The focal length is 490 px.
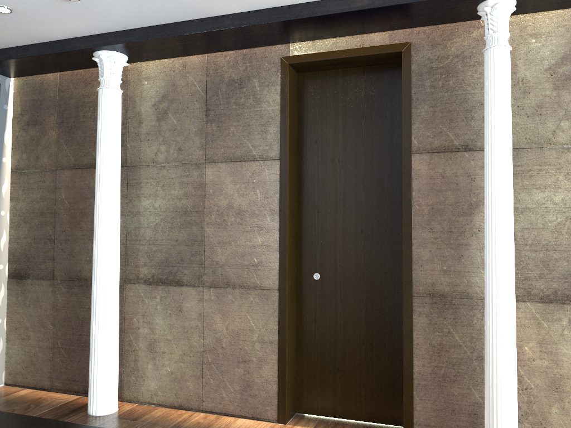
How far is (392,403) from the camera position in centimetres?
370

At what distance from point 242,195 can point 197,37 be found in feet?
4.07

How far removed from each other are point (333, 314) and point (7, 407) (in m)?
2.76

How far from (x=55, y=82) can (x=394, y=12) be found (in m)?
3.13

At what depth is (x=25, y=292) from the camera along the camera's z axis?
4.58 metres

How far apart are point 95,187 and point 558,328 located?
12.3ft

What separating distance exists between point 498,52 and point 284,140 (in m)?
1.59

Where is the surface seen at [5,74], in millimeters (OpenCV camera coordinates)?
(-2598, -1295, 4584)

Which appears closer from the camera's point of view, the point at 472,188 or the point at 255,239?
the point at 472,188

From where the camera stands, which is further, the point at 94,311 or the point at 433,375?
the point at 94,311

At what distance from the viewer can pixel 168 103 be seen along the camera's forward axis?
13.7ft

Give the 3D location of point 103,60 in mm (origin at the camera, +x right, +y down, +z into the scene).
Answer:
(-1472, -1246, 4010)

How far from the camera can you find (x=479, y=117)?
3362mm

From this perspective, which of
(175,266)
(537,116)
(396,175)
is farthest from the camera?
(175,266)

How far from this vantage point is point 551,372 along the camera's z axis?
3158 millimetres

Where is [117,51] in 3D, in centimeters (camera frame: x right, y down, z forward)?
(-136, -131, 399)

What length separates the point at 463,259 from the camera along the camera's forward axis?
11.0 feet

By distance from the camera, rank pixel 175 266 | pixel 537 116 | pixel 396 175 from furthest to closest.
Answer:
pixel 175 266
pixel 396 175
pixel 537 116

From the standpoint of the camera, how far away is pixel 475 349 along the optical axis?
3.31 metres

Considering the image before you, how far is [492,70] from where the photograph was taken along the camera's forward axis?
308 cm

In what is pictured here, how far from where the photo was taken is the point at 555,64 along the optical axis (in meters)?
3.23

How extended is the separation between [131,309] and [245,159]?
161 centimetres

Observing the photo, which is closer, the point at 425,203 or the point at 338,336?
the point at 425,203
